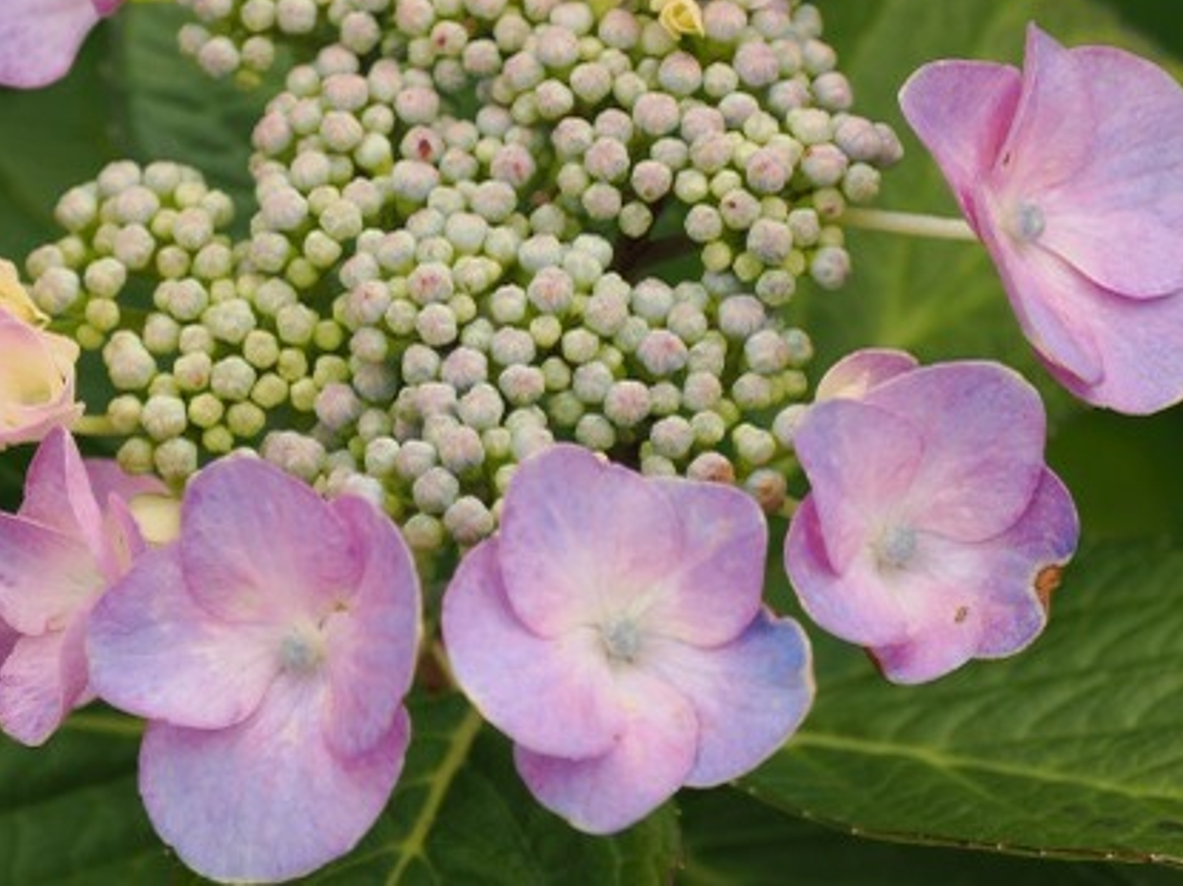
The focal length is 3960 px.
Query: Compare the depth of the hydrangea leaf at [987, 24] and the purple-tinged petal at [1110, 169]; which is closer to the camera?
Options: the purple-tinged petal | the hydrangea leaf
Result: the purple-tinged petal
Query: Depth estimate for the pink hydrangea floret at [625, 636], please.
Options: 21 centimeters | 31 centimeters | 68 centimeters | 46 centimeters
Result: 31 centimeters
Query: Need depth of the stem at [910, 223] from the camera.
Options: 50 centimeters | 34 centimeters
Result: 34 centimeters
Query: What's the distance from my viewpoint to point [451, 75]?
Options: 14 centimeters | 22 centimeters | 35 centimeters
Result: 35 centimeters
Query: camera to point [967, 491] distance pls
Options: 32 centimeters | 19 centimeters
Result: 32 centimeters
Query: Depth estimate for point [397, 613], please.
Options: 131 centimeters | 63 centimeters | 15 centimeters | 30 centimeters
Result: 30 centimeters
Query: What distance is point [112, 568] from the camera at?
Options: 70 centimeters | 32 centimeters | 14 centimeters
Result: 32 centimeters
